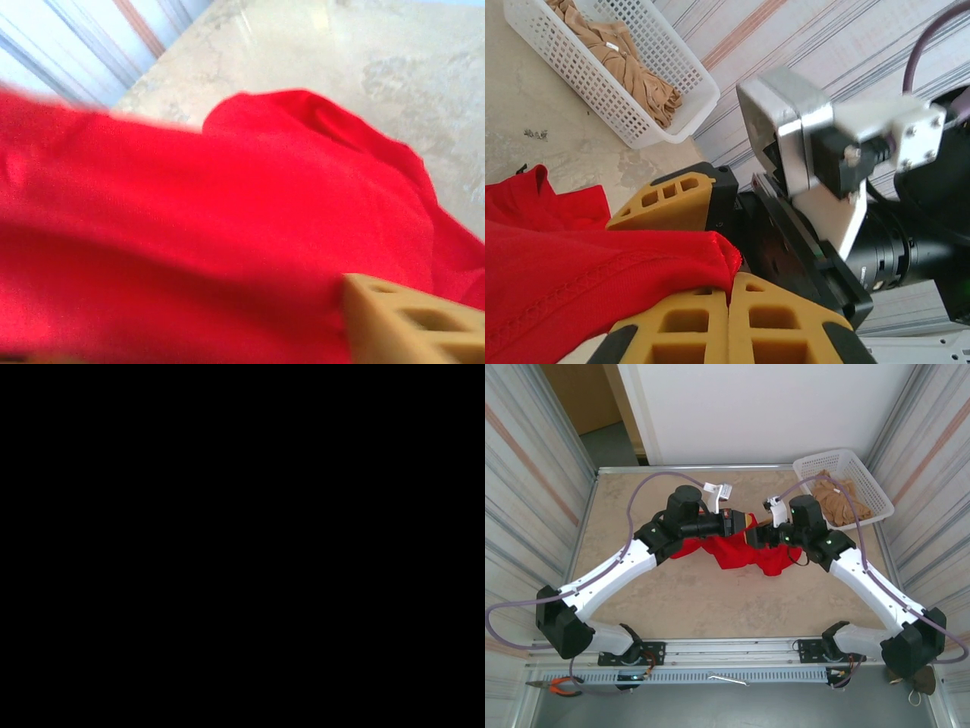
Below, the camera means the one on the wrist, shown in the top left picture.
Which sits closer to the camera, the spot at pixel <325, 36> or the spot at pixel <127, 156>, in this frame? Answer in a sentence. Comparing the spot at pixel <325, 36> and the spot at pixel <127, 156>, the smaller distance from the camera belongs to the spot at pixel <127, 156>.
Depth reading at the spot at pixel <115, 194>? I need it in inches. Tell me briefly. The depth of the spot at pixel <115, 194> is 3.9 inches.
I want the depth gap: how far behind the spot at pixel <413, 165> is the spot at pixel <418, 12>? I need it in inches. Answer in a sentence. Behind the spot at pixel <413, 165>, at a greater camera distance, sits the spot at pixel <418, 12>, by 5.1 inches.
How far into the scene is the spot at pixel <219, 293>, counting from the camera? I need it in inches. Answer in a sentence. The distance between the lens and the spot at pixel <219, 293> is 3.6 inches.
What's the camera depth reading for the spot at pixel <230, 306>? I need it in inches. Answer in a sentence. Along the camera's viewing axis, the spot at pixel <230, 306> is 3.6 inches out.
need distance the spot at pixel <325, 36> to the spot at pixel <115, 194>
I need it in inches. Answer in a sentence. Going straight from the spot at pixel <325, 36> to the spot at pixel <115, 194> covers 19.9 inches.
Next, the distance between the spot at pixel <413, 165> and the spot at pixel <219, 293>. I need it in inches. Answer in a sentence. In the real scene, the spot at pixel <413, 165> and the spot at pixel <219, 293> are separated by 11.8 inches, point to point.
